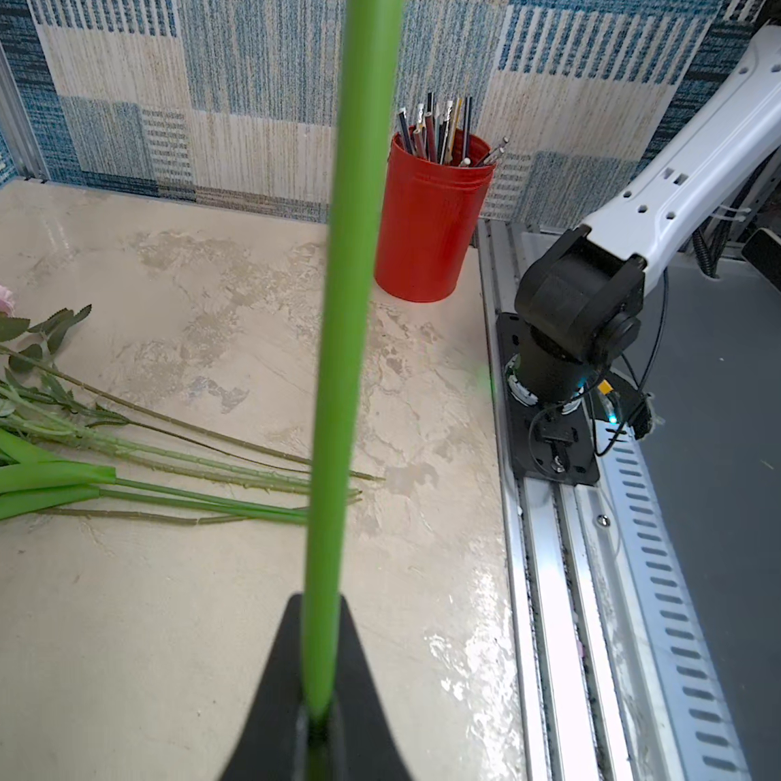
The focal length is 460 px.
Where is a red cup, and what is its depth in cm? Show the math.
Pixel: (432, 195)
Edges: (398, 297), (440, 165)
Apparent size = √((440 − 398)² + (297 − 165)²) = 139 px
Actual size ≈ 14.9 cm
Distance from the camera = focal length × actual size / apparent size = 460 × 14.9 / 139 = 49.3 cm
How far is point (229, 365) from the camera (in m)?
0.473
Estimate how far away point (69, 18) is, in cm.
61.5
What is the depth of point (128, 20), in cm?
60.0
